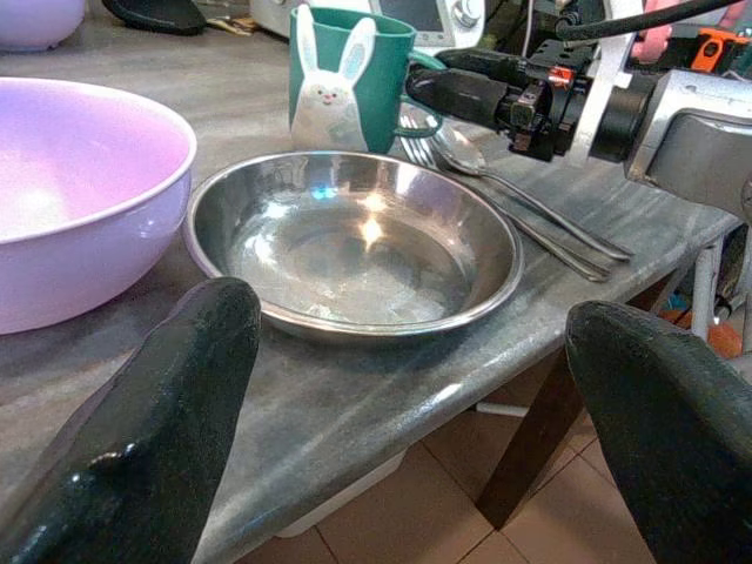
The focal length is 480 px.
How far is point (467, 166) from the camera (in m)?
0.36
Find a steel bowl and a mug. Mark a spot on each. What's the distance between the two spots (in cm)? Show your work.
Steel bowl: pixel (356, 246), depth: about 26.0 cm
Mug: pixel (350, 55), depth: about 27.3 cm
Difference in the image plane: about 11.0 cm
Depth difference = 27.3 - 26.0 = 1.3 cm
Distance = sqrt(difference in the image plane^2 + depth difference^2) = sqrt(11.0^2 + 1.3^2) = 11.1 cm
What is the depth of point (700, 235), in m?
0.34
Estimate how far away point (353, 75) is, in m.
0.28
